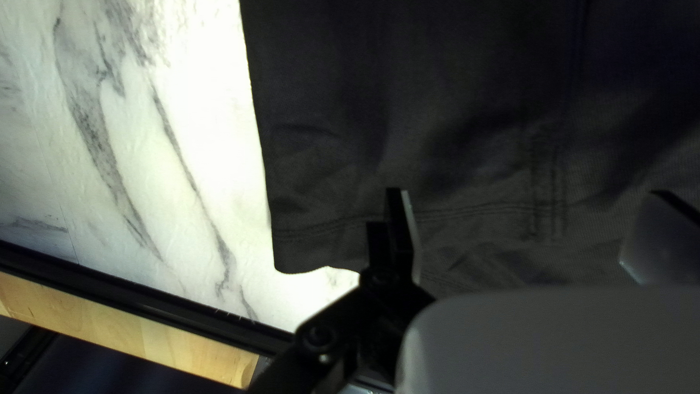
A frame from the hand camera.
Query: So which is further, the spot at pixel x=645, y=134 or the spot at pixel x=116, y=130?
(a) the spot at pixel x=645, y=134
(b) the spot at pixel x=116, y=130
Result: b
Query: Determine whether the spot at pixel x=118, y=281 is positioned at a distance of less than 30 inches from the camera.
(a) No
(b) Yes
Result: b
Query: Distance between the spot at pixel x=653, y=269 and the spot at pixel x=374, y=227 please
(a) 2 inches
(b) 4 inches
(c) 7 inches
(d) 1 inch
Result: b
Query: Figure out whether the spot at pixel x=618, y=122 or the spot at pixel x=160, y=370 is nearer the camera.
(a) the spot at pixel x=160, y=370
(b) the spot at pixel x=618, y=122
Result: b
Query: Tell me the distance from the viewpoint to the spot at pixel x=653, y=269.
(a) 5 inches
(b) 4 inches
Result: a
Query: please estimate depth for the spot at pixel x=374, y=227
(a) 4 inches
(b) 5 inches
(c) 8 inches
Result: b
